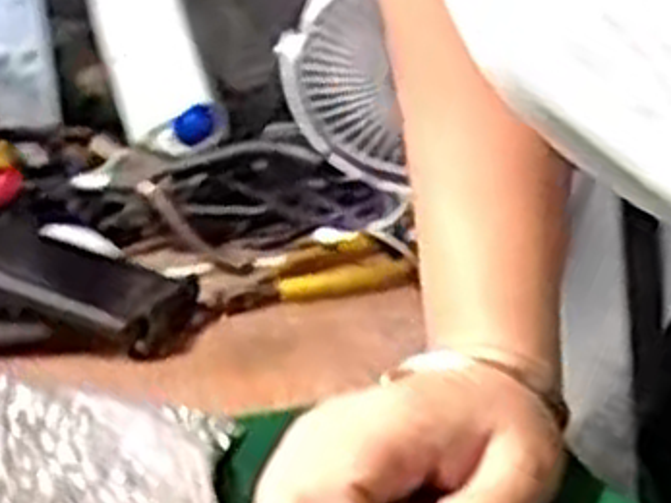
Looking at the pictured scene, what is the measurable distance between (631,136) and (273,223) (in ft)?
1.745

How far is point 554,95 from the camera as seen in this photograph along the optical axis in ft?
1.020

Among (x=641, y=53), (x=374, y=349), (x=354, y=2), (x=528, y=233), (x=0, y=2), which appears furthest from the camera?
(x=0, y=2)

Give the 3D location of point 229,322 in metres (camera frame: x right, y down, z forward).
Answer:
(-0.049, 0.033, 0.657)

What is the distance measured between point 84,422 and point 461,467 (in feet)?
0.450

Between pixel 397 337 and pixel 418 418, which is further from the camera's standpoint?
pixel 397 337

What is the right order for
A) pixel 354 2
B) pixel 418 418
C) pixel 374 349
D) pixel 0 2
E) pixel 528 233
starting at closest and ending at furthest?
1. pixel 418 418
2. pixel 528 233
3. pixel 374 349
4. pixel 354 2
5. pixel 0 2

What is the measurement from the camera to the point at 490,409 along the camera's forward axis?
42.1 cm

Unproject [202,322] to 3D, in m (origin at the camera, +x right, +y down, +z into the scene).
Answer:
(-0.065, 0.034, 0.688)

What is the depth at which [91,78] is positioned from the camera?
1.167 meters

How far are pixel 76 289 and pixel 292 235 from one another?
0.501m

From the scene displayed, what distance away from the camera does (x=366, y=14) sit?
81.3 centimetres

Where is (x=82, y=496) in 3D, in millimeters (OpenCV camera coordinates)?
(-77, 75, 432)

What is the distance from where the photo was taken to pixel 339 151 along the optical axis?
0.805 meters

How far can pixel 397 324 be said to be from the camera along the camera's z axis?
641 mm

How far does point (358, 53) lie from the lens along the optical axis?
81.4 centimetres

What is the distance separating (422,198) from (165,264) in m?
0.346

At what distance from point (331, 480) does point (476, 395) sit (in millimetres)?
56

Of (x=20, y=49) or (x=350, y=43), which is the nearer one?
(x=350, y=43)

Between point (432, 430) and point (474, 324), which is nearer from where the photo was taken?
point (432, 430)

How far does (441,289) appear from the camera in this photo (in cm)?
48.0

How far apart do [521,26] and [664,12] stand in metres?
0.046

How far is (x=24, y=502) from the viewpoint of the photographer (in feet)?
1.402
